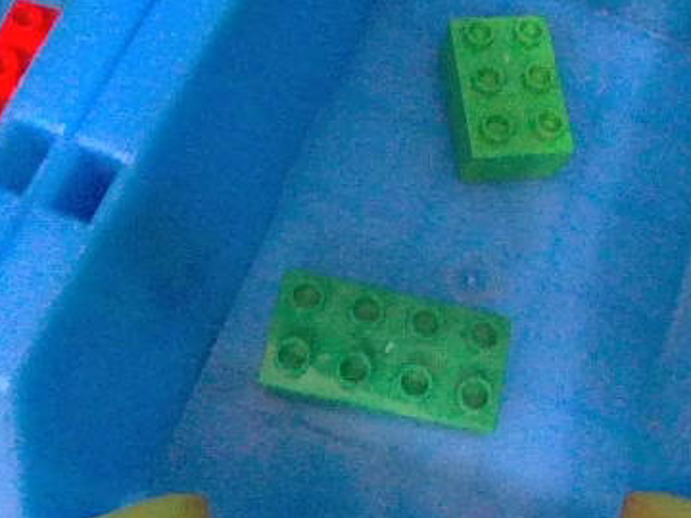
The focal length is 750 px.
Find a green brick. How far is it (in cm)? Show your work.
Pixel: (352, 342)
Opposite edges: (271, 327), (504, 378)
Size in pixels = √((504 - 271)² + (378 - 327)²) = 239 px
Real size ≈ 6.3 cm
Depth = focal length · real size / size in pixels = 750 · 6.3 / 239 = 19.8 cm
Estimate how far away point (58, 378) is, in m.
0.114
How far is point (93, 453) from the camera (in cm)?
14.4
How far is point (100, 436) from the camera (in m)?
0.145
